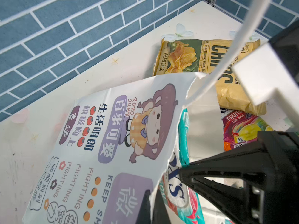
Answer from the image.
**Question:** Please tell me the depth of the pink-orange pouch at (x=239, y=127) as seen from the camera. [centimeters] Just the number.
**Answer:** 27.9

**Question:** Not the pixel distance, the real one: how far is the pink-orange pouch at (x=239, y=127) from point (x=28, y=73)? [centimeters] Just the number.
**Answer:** 57.6

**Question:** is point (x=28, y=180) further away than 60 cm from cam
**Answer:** Nope.

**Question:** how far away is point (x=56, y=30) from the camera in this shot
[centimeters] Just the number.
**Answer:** 35.3

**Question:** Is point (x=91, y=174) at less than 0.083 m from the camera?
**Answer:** Nope.

